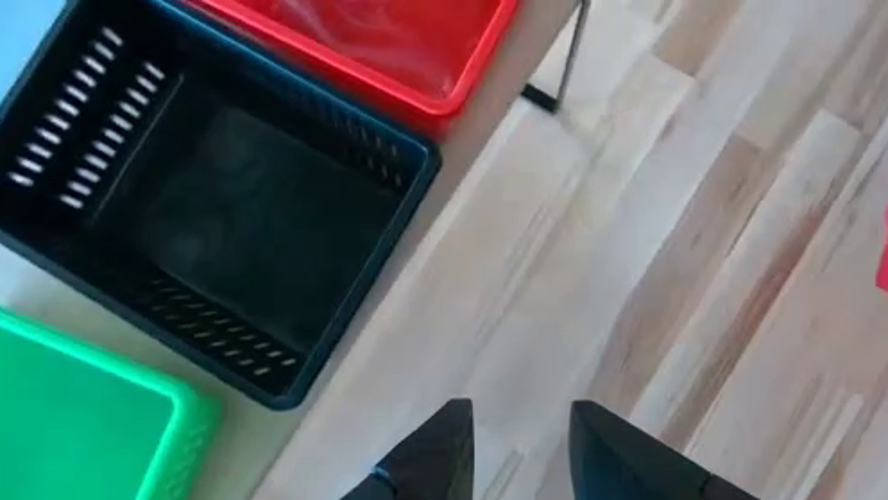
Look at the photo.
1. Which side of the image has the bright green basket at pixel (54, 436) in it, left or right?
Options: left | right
left
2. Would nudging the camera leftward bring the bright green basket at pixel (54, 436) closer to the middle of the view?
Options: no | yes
yes
